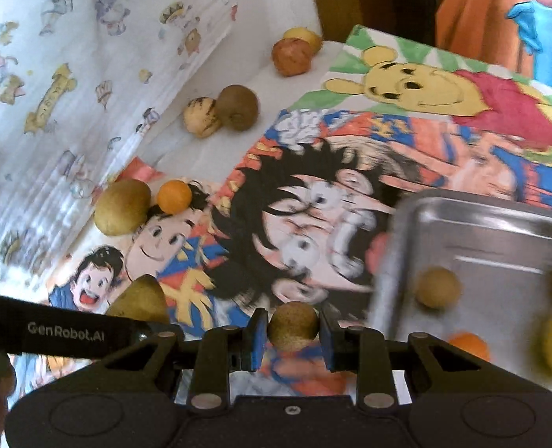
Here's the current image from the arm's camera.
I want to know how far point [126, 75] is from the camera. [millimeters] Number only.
266
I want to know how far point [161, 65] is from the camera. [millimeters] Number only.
290
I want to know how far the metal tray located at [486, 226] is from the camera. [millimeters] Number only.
188
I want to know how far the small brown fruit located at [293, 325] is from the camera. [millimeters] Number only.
122
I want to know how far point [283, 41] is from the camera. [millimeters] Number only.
394
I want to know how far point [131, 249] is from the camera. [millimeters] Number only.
281
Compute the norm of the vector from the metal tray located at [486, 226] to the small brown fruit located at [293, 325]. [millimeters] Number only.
177
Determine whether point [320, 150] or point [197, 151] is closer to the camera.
point [320, 150]
